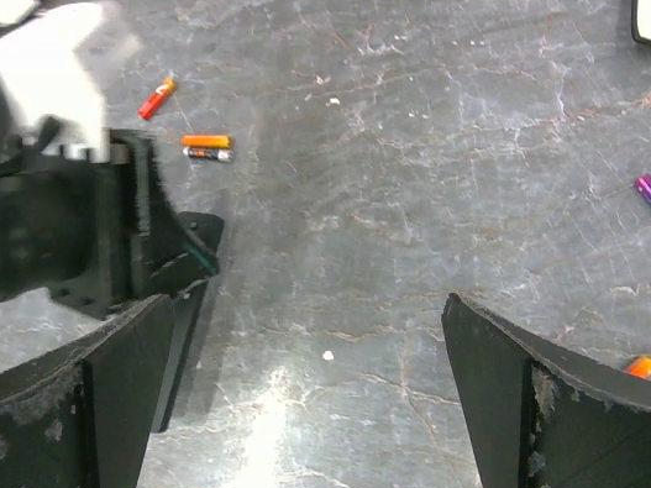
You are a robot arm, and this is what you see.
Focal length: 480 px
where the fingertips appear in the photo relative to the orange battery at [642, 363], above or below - above
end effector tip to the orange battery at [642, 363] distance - 24.4 centimeters
